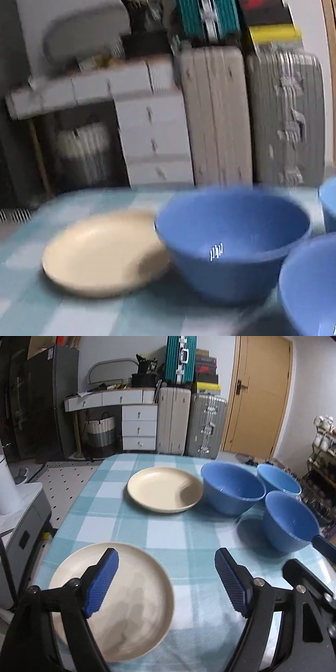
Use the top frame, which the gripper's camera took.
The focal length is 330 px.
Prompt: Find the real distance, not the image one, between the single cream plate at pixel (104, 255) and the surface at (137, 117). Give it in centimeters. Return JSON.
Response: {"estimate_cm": 122.6}

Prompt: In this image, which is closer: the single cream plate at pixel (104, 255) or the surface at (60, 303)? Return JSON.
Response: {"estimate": "surface at (60, 303)"}

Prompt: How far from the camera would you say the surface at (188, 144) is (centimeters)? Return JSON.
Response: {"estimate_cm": 159.8}

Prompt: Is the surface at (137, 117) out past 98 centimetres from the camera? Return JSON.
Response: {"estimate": true}

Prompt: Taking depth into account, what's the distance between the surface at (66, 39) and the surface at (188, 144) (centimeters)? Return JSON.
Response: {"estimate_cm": 105.9}

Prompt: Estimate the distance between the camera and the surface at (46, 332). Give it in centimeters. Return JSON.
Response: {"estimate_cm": 29.9}

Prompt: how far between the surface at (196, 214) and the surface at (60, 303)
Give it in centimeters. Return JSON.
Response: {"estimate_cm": 19.4}

